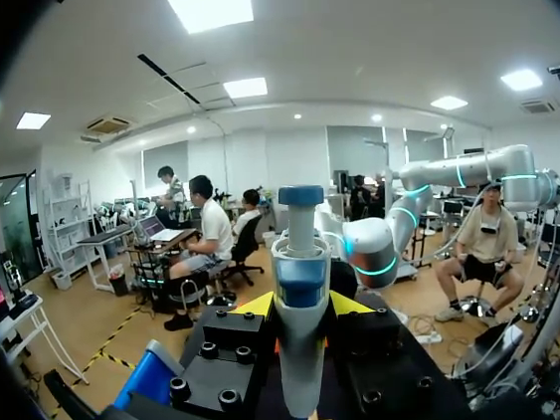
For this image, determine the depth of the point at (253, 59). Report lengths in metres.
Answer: About 1.942 metres
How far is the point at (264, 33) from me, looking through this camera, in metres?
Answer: About 1.452 metres
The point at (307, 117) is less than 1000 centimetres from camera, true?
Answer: Yes
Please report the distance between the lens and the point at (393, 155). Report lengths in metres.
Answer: About 5.255 metres
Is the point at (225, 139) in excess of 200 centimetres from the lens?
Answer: Yes
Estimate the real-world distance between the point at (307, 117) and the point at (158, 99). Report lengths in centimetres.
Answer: About 313.2 centimetres
